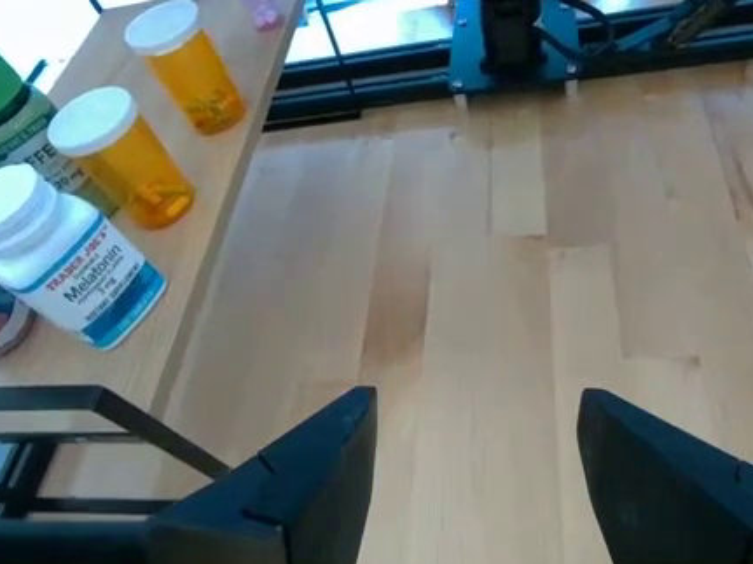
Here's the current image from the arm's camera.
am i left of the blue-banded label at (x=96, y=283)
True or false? False
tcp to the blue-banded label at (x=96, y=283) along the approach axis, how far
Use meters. 0.148 meters
